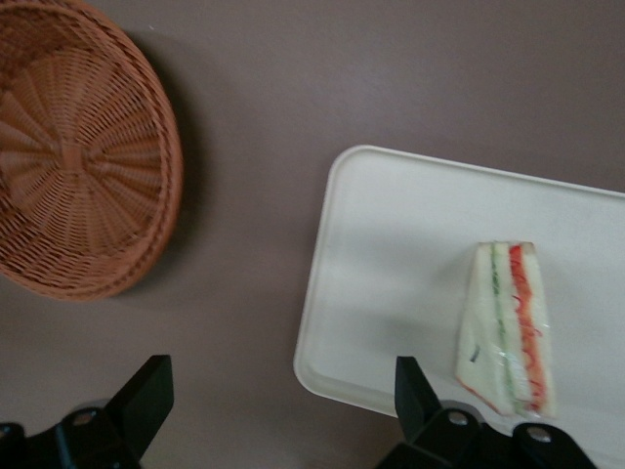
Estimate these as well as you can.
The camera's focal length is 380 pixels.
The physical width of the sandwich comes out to 8 cm.
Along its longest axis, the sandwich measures 15 cm.
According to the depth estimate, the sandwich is 31 cm from the camera.
